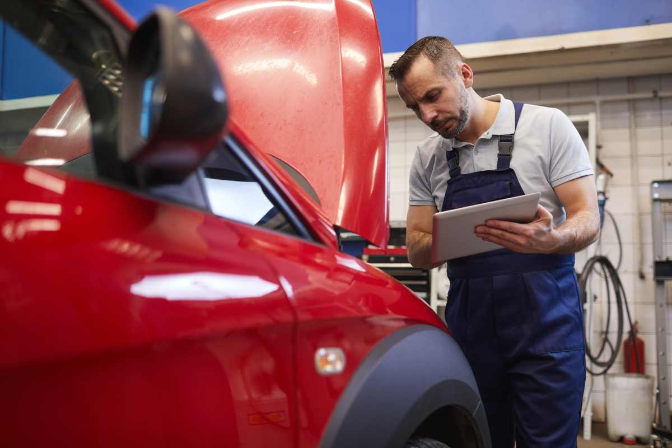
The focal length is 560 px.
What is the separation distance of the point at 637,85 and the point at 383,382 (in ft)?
16.4

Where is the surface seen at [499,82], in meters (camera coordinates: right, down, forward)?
(1.45, -1.26, 4.97)

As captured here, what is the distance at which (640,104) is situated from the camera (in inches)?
194

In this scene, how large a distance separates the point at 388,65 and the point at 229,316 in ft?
13.6

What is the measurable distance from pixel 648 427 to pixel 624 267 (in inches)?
53.7

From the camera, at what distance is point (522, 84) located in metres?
5.08

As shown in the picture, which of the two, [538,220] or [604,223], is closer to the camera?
[538,220]

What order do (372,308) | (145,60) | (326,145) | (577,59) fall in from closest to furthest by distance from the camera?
(145,60)
(372,308)
(326,145)
(577,59)

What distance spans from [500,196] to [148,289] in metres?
1.27

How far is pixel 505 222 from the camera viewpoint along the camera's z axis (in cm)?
139

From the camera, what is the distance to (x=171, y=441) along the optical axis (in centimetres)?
59

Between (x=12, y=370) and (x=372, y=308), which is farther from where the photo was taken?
(x=372, y=308)

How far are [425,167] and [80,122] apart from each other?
4.21 ft

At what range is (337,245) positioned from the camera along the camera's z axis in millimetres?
1072

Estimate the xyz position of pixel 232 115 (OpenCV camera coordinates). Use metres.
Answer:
(-0.25, -0.26, 1.35)

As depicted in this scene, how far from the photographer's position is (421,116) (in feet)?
5.94

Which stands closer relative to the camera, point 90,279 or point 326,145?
point 90,279

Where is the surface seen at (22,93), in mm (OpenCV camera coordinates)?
(-431, -179, 771)

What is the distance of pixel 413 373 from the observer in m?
0.95

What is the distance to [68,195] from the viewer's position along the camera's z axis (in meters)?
0.55

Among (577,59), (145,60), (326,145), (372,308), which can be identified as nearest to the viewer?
(145,60)

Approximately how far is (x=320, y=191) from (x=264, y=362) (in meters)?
0.57

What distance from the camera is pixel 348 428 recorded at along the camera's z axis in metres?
0.79
